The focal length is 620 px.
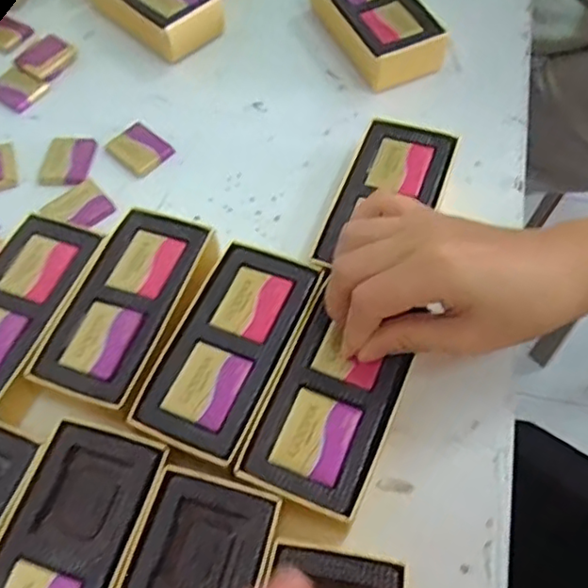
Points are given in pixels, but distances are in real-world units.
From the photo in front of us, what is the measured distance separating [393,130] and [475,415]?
17.5 centimetres

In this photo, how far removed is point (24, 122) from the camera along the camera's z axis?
17.34 inches

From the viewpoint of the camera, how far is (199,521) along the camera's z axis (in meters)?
0.27

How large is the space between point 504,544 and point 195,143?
306 millimetres

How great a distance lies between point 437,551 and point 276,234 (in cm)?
19.7

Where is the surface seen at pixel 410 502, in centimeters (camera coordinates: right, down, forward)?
(5.5, 9.9, 29.9)

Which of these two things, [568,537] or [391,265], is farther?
[568,537]

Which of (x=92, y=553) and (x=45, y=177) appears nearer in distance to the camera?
(x=92, y=553)

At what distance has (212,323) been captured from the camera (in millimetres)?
319

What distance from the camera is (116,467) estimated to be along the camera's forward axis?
284 mm

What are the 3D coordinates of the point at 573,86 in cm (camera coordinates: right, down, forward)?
(31.3, -23.3, 70.8)

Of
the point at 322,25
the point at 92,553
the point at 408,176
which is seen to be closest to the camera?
the point at 92,553

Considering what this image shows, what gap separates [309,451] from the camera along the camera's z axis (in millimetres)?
284

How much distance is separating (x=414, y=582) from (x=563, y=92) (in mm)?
617

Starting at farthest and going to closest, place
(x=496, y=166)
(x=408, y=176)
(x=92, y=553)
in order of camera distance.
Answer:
(x=496, y=166), (x=408, y=176), (x=92, y=553)

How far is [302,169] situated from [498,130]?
0.13 m

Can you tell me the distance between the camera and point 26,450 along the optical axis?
0.29 metres

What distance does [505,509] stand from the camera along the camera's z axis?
0.970 ft

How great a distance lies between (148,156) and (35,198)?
8.0cm

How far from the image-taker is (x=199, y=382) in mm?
301

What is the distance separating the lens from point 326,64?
0.46m

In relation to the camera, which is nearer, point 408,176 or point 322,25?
point 408,176

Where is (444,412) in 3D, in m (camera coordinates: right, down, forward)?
(0.077, 0.061, 0.324)
